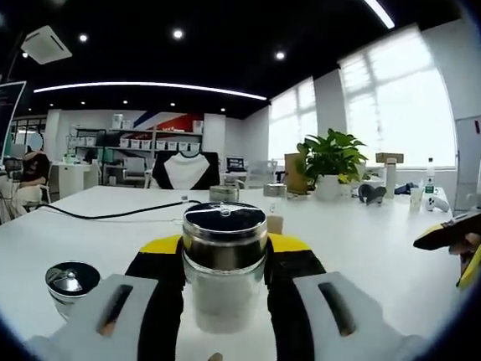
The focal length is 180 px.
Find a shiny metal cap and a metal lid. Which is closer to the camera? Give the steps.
Shiny metal cap: at (224, 234), depth ≈ 7.2 cm
Metal lid: at (271, 189), depth ≈ 36.5 cm
Comparison: 7.2 < 36.5
Closer: shiny metal cap
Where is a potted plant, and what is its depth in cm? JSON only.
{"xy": [331, 156], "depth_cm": 73.6}
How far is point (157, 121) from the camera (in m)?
5.105
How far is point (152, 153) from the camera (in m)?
4.743
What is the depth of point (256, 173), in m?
2.585
